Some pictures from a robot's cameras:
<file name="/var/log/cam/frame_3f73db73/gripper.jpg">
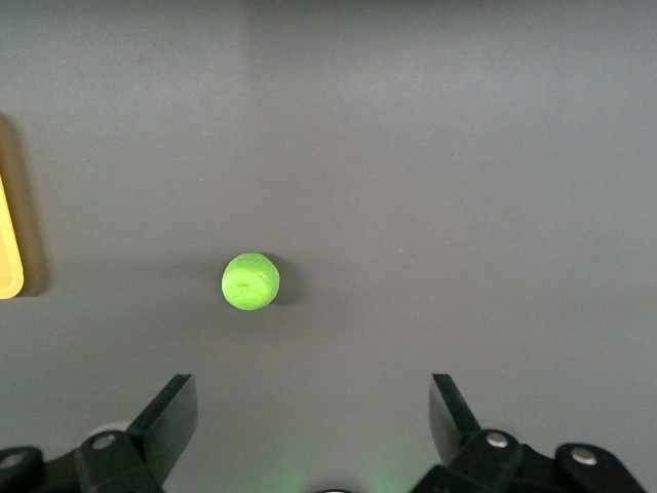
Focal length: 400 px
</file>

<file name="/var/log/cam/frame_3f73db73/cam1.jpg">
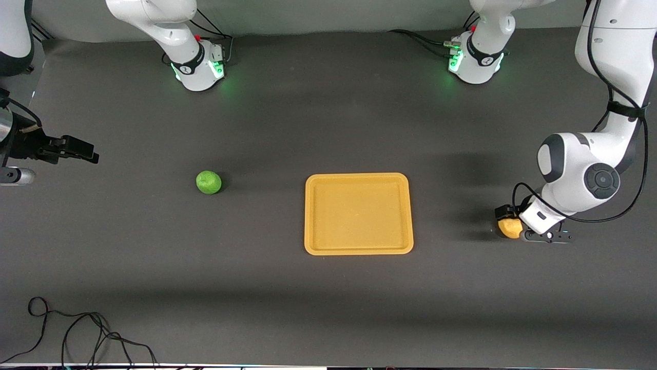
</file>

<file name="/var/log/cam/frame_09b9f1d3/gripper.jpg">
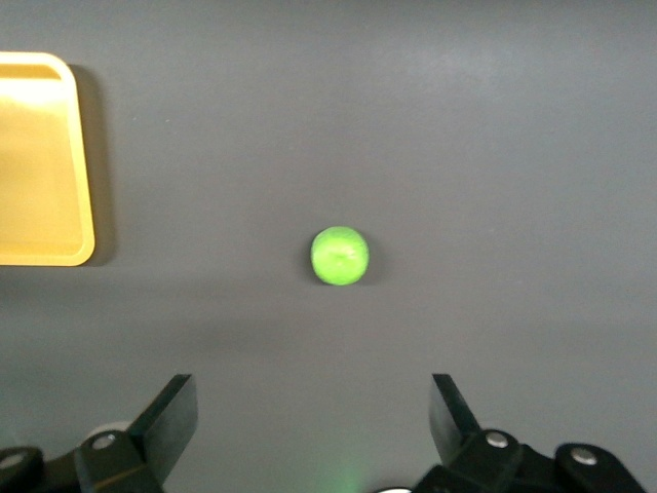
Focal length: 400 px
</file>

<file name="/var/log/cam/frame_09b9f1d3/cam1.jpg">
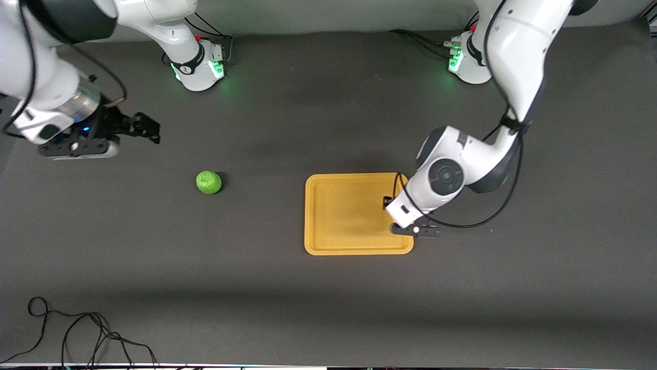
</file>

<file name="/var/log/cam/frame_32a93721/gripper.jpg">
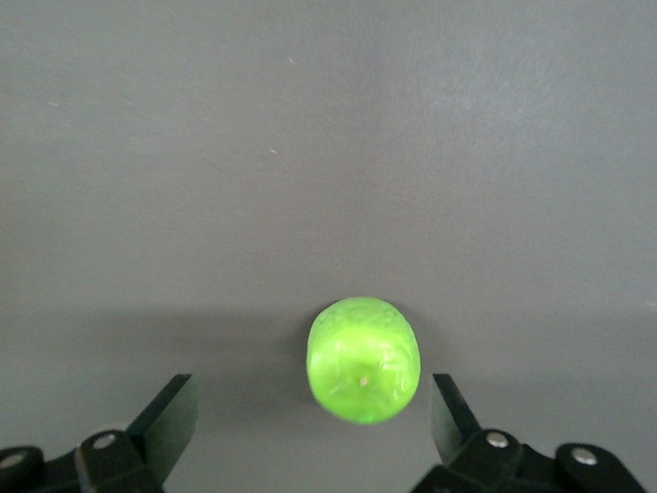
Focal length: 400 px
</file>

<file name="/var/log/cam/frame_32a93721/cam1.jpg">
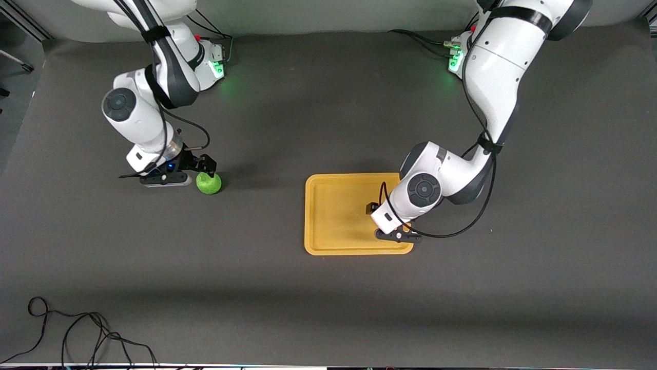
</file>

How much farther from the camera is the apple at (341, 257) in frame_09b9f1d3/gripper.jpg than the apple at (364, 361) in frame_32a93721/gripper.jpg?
25.8cm.
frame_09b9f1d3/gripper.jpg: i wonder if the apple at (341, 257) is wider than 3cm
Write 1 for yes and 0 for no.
1
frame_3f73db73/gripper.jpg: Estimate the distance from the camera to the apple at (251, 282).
51.0cm.
